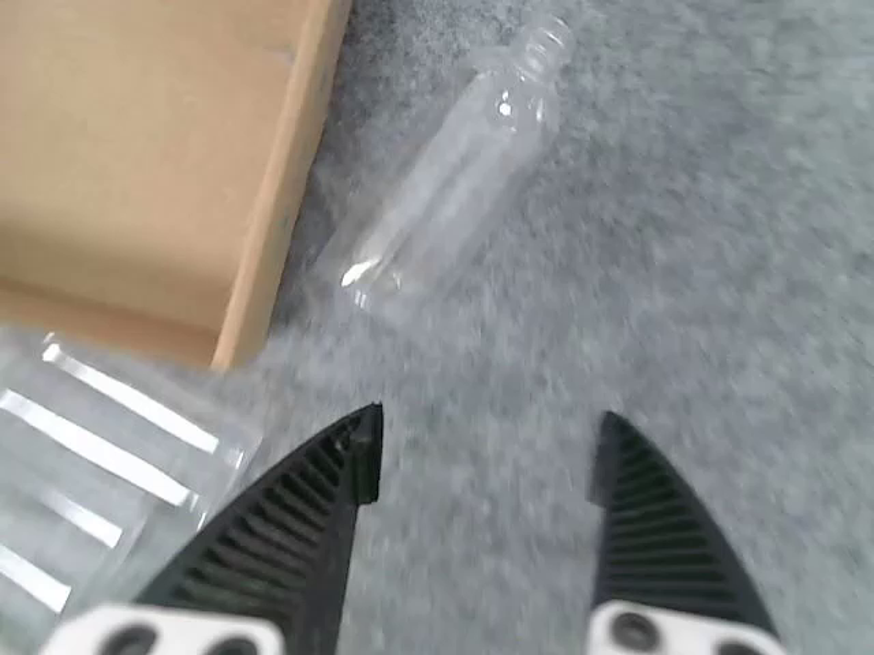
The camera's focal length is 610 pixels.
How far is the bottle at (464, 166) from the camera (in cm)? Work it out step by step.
Physical size ≈ 13.5 cm
Edges: (359, 306), (569, 29)
Apparent size = √((569 - 359)² + (306 - 29)²) = 348 px
Depth = focal length · physical size / apparent size = 610 · 13.5 / 348 = 23.7 cm
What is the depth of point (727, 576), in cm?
8.6
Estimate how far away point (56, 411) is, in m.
0.230
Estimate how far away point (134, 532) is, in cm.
23.5
